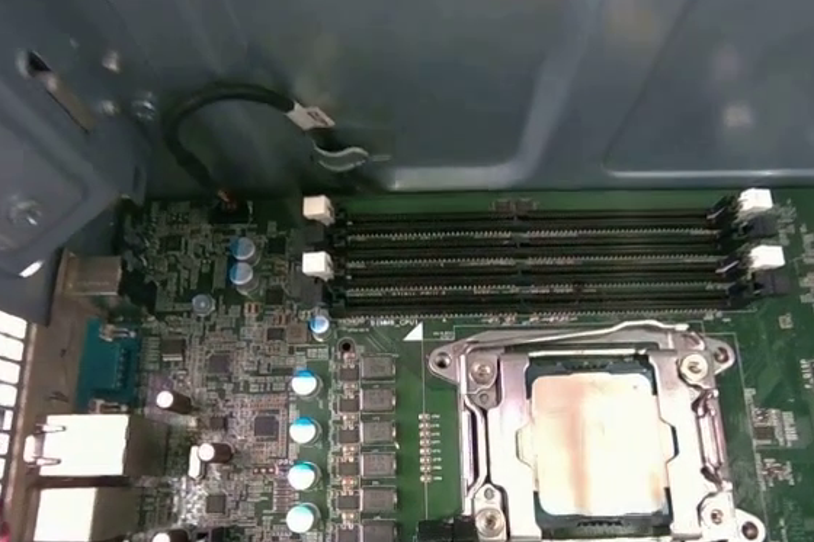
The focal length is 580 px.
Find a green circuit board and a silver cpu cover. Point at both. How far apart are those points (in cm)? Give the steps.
Green circuit board: pixel (801, 395), depth ~ 19.0 cm
Silver cpu cover: pixel (595, 442), depth ~ 17.8 cm
Gap across the image ~ 7.4 cm
Depth gap = 19.0 - 17.8 = 1.2 cm
Total distance = sqrt(gap across the image**2 + depth gap**2) = sqrt(7.4**2 + 1.2**2) = 7.5 cm
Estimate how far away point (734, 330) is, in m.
0.20
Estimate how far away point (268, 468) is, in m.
0.18
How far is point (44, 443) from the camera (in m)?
0.16
